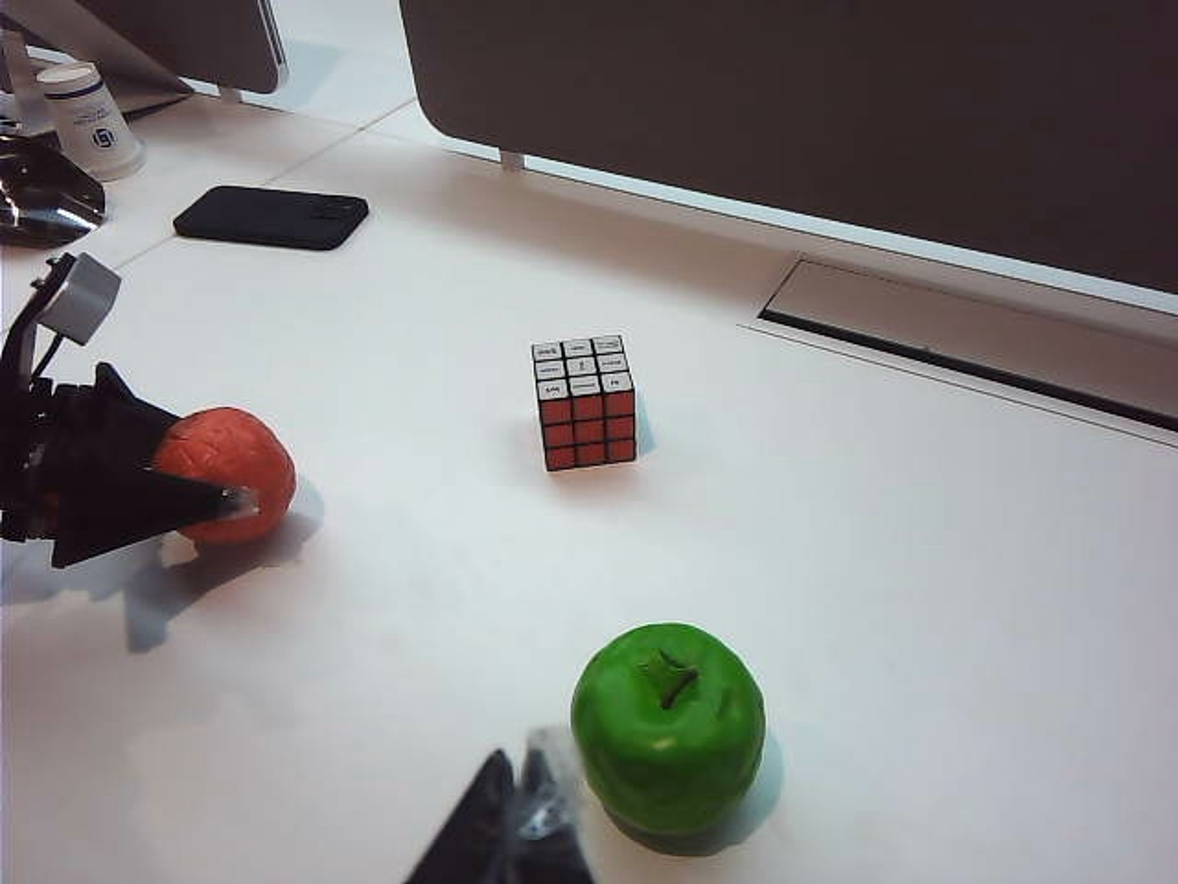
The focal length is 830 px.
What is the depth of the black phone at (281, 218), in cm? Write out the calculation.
Physical size ≈ 17.0 cm
Edges: (184, 210), (360, 226)
Apparent size = √((360 - 184)² + (226 - 210)²) = 177 px
Distance from the camera = focal length · physical size / apparent size = 830 · 17.0 / 177 = 79.7 cm
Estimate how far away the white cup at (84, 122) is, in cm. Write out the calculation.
Physical size ≈ 6.3 cm
Edges: (59, 138), (116, 104)
Apparent size = √((116 - 59)² + (138 - 104)²) = 66 px
Distance from the camera = focal length · physical size / apparent size = 830 · 6.3 / 66 = 79.2 cm
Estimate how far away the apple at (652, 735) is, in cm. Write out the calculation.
Physical size ≈ 7.5 cm
Edges: (583, 757), (762, 701)
Apparent size = √((762 - 583)² + (757 - 701)²) = 188 px
Distance from the camera = focal length · physical size / apparent size = 830 · 7.5 / 188 = 33.1 cm
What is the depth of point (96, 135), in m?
0.828
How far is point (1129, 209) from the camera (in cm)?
58.0
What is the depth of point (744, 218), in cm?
75.0
